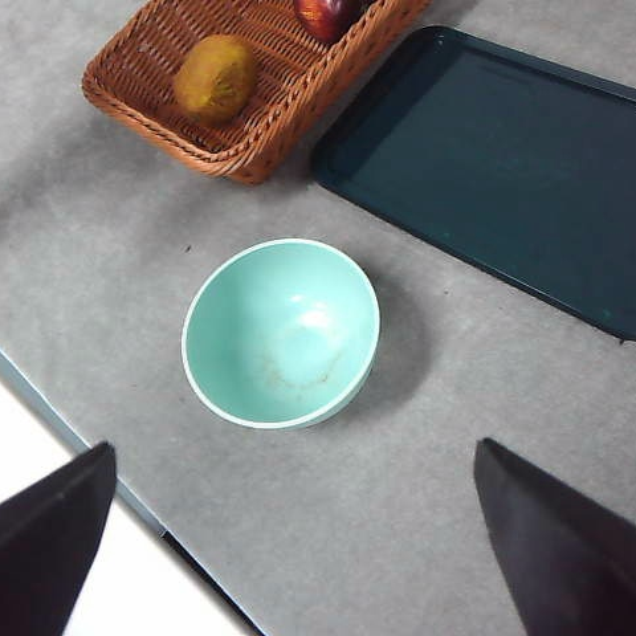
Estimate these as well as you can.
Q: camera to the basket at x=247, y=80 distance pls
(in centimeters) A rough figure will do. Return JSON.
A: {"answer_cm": 46}
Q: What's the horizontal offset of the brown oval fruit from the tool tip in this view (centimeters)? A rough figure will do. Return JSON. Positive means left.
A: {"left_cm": 6}
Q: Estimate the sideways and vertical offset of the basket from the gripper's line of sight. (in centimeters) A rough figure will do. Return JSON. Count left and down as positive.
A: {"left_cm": 4, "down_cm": -7}
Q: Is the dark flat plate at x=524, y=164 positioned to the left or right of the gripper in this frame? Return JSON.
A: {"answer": "right"}
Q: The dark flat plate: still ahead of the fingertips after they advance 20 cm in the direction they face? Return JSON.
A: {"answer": true}
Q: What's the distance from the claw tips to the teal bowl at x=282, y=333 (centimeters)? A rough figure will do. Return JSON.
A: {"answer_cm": 28}
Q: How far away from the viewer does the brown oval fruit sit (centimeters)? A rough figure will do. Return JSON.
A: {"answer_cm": 45}
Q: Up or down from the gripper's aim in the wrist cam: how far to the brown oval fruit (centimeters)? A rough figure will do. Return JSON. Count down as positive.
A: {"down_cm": -8}
